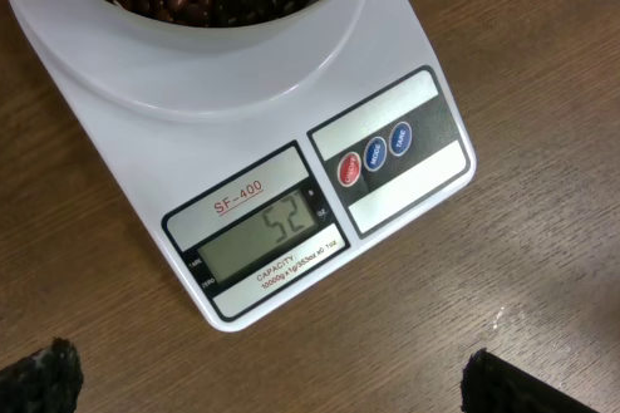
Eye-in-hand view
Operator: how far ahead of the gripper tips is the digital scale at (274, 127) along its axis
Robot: 10.5 centimetres
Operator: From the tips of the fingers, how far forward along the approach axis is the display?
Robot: 9.3 centimetres
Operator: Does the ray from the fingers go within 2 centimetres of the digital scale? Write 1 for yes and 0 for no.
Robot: 0
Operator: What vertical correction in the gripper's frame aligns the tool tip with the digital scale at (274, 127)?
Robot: 3.4 centimetres up
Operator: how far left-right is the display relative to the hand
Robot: 0.1 centimetres right
